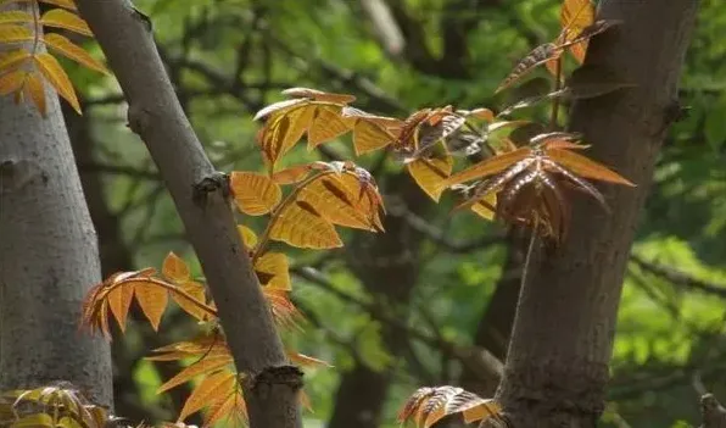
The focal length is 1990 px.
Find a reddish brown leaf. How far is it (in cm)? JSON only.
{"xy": [586, 167], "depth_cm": 197.2}
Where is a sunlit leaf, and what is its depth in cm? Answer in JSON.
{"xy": [489, 166], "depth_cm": 198.0}
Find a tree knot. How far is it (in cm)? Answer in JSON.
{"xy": [279, 377], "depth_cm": 190.2}
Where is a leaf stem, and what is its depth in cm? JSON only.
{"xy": [169, 289], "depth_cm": 212.9}
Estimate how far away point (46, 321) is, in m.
2.501
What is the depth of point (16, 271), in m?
2.539
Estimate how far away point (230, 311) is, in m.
1.900
